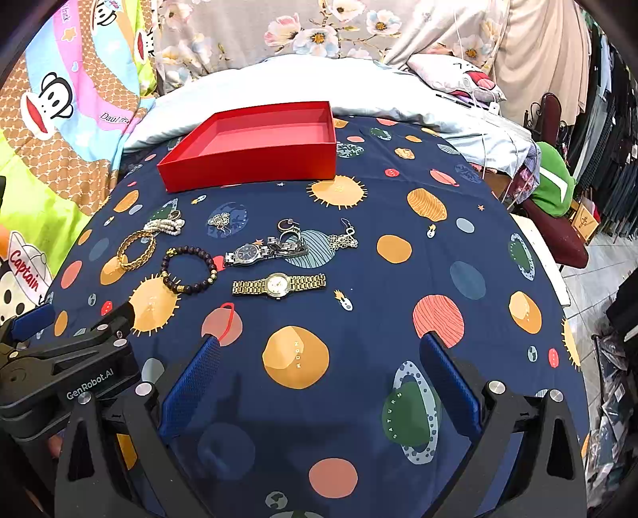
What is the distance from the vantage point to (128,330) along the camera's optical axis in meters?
0.113

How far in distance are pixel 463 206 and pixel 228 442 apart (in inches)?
13.66

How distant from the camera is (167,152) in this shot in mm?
419

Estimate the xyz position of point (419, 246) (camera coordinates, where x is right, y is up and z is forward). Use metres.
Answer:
(0.097, 0.022, 0.229)

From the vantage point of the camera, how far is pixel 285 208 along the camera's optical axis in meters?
0.263

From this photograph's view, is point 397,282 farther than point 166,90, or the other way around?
point 166,90

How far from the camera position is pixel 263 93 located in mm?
525

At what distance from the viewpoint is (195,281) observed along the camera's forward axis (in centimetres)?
20.7

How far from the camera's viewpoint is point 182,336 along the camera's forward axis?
17.3 cm

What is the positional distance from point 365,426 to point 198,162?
324 mm

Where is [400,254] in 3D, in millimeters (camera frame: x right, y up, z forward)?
(74, 13, 222)

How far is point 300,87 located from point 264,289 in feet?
2.114

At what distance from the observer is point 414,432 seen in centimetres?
12.9

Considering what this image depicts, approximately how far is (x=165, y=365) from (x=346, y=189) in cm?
26.2

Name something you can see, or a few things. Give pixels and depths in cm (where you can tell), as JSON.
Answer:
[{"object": "silver watch", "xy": [255, 252], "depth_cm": 21.9}, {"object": "gold watch", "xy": [279, 284], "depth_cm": 19.8}, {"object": "green bag", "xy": [554, 191]}, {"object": "empty red box", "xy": [255, 148]}, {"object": "pearl bracelet", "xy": [166, 225]}, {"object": "dark bead bracelet", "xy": [190, 269]}]

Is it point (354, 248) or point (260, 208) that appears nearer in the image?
point (354, 248)

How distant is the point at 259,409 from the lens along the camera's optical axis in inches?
5.58

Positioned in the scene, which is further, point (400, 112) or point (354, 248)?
point (400, 112)
